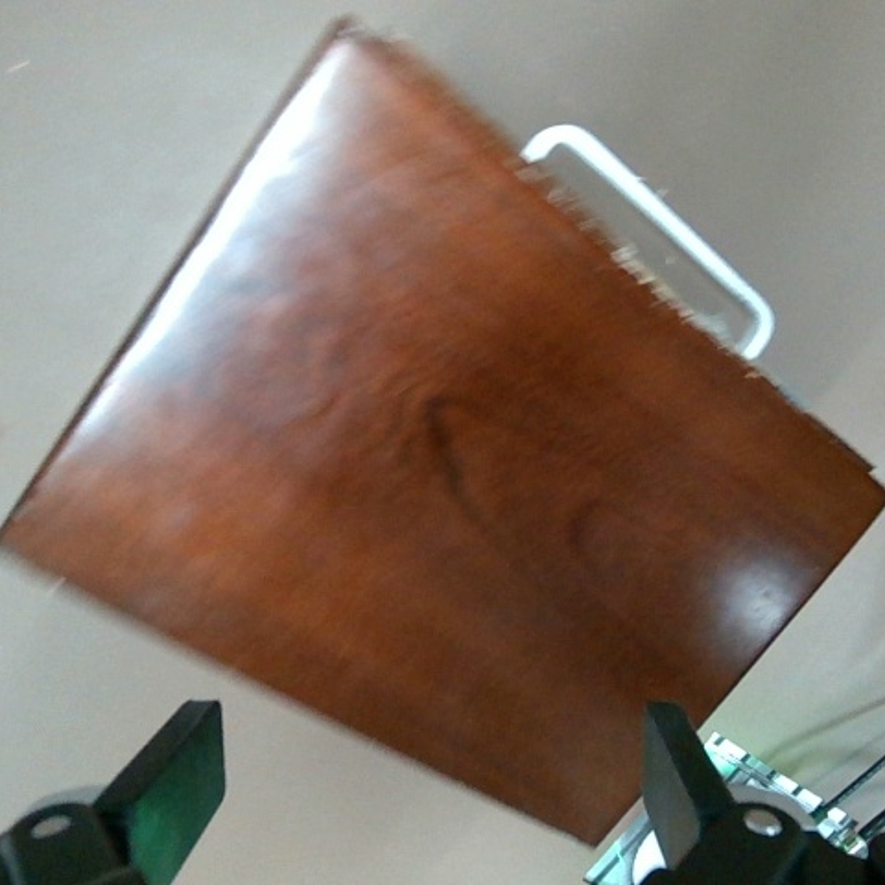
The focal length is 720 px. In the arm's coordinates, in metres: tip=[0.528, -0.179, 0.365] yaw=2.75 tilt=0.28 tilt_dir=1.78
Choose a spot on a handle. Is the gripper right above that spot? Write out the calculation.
Handle: pixel (570, 137)
Spot straight below the gripper: (395, 478)
Offset right in the picture ≈ 0.141 m
Offset up in the picture ≈ 0.160 m
Picture right, in the arm's axes = (cos(yaw), sin(yaw)) = (cos(2.75), sin(2.75)) = (-0.924, 0.382)
Picture up, in the arm's axes = (-sin(yaw), cos(yaw)) = (-0.382, -0.924)
Move = offset right × picture right + offset up × picture up = 0.141 × (-0.924, 0.382) + 0.160 × (-0.382, -0.924) = (-0.191, -0.094) m
Target = tip + move = (0.528, -0.179) + (-0.191, -0.094) = (0.337, -0.273) m
Length of the move = √((-0.191)² + (-0.094)²) = 0.213 m
Lined up (within 0.02 m)? 0.213 ≥ 0.02, so no
